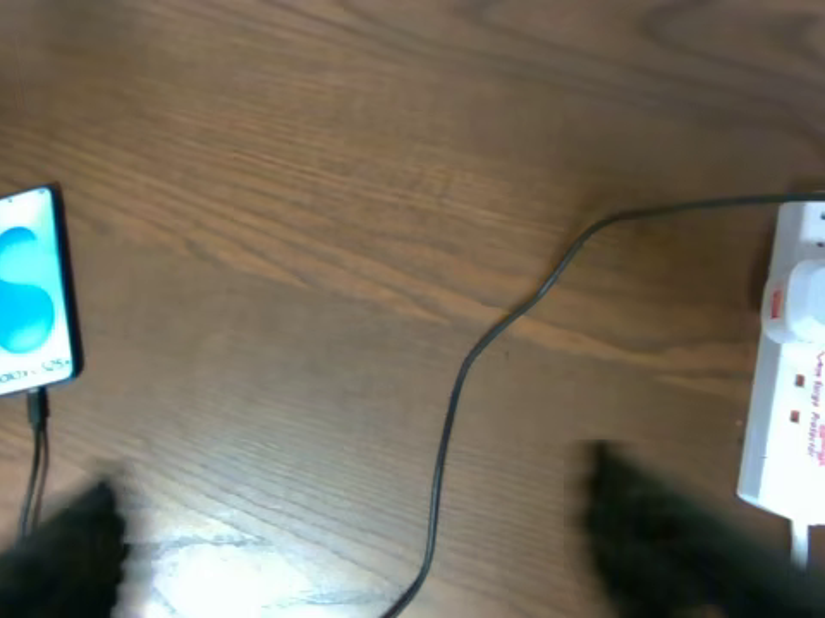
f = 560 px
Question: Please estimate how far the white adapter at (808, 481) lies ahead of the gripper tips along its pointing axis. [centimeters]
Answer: Still 18.4 cm.

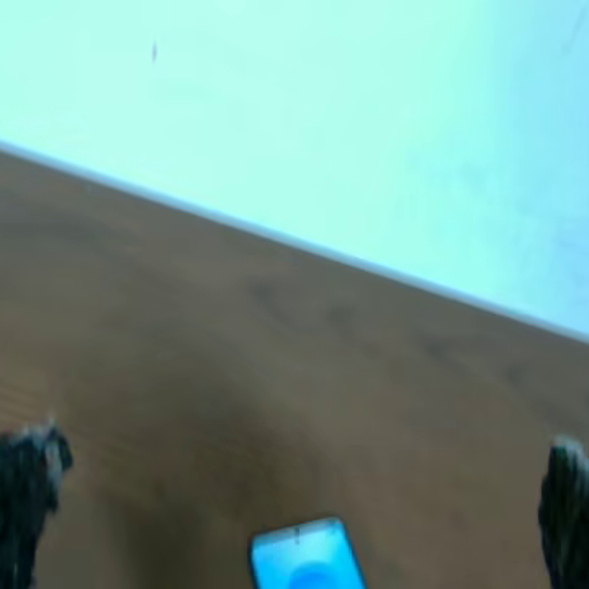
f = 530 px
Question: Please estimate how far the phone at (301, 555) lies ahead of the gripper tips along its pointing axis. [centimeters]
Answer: Still 18.6 cm.

